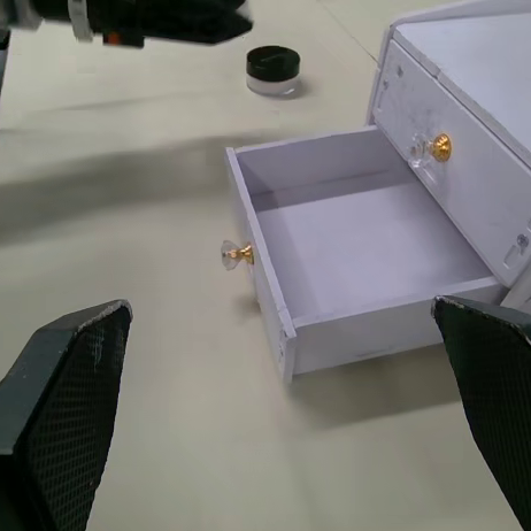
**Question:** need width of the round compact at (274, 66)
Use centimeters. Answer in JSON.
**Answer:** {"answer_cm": 5.0}

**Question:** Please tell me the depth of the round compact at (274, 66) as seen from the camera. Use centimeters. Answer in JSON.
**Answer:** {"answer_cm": 44.5}

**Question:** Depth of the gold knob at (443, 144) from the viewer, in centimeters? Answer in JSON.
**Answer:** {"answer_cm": 23.5}

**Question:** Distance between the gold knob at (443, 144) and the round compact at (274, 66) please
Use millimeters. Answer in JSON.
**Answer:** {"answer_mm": 262}

